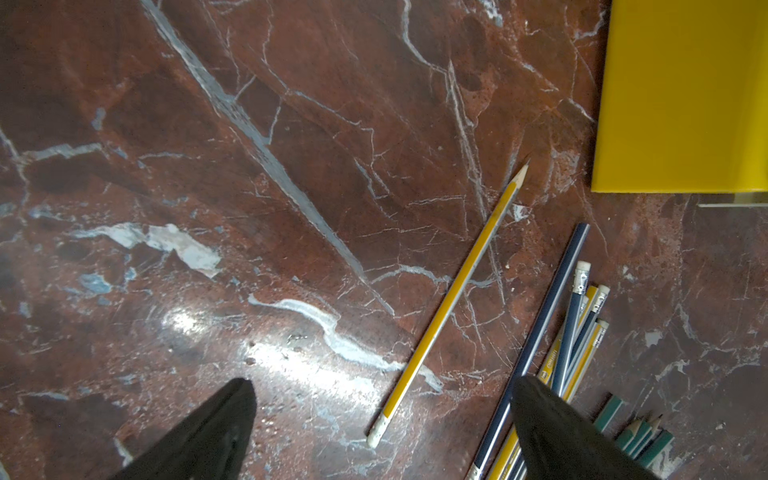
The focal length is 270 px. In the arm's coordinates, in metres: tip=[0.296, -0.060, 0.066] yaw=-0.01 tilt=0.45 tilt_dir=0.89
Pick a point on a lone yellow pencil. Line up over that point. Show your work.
Lone yellow pencil: pixel (453, 294)
Going straight down, the gripper lands at: (353, 323)
Offset right in the image ≈ 0.059 m
Offset up in the image ≈ 0.011 m
Image right, in the arm's axes = (cos(yaw), sin(yaw)) = (cos(-0.01), sin(-0.01)) = (1.000, -0.010)
Image up, in the arm's axes = (-sin(yaw), cos(yaw)) = (0.010, 1.000)
Move = offset right * image right + offset up * image up = 0.059 * (1.000, -0.010) + 0.011 * (0.010, 1.000) = (0.059, 0.010) m
Goal = tip + move = (0.296, -0.060) + (0.059, 0.010) = (0.355, -0.050) m
Distance to move = sqrt(0.059^2 + 0.010^2) = 0.060 m
Lined up before moving (within 0.02 m)? 0.060 >= 0.02, so no
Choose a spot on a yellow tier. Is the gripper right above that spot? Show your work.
Yellow tier: pixel (681, 96)
Going straight down, the gripper lands at: (353, 323)
Offset right in the image ≈ 0.150 m
Offset up in the image ≈ 0.108 m
Image right, in the arm's axes = (cos(yaw), sin(yaw)) = (cos(-0.01), sin(-0.01)) = (1.000, -0.010)
Image up, in the arm's axes = (-sin(yaw), cos(yaw)) = (0.010, 1.000)
Move = offset right * image right + offset up * image up = 0.150 * (1.000, -0.010) + 0.108 * (0.010, 1.000) = (0.151, 0.106) m
Goal = tip + move = (0.296, -0.060) + (0.151, 0.106) = (0.447, 0.046) m
Distance to move = sqrt(0.151^2 + 0.106^2) = 0.184 m
Lined up (within 0.02 m)? 0.184 >= 0.02, so no
